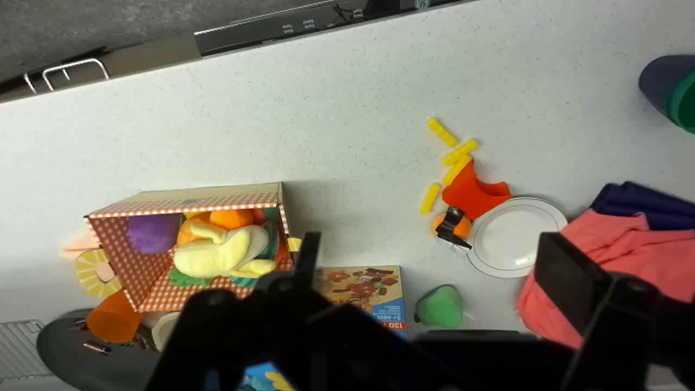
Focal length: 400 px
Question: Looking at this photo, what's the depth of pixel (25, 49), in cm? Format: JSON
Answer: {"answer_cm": 132.9}

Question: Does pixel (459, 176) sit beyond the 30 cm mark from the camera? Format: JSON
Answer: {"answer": true}

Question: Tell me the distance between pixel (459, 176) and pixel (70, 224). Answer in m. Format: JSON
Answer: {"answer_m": 0.617}

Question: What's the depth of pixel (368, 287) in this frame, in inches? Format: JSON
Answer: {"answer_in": 25.4}

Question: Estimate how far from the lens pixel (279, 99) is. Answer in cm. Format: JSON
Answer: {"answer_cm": 52.8}

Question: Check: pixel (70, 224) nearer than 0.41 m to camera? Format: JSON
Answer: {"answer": false}

